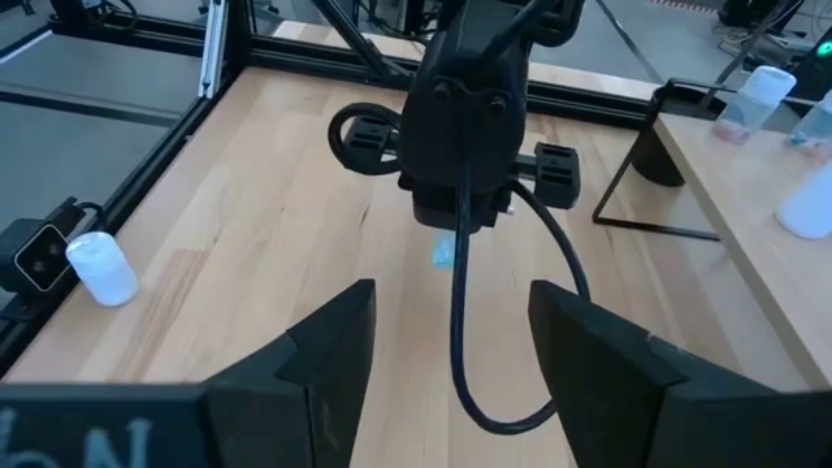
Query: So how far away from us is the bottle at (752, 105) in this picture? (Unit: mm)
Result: 377 millimetres
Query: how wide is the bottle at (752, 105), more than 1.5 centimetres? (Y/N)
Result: Y
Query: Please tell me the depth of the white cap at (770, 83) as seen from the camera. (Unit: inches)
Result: 14.3 inches
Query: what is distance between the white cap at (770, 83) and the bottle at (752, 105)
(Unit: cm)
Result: 2.1 centimetres
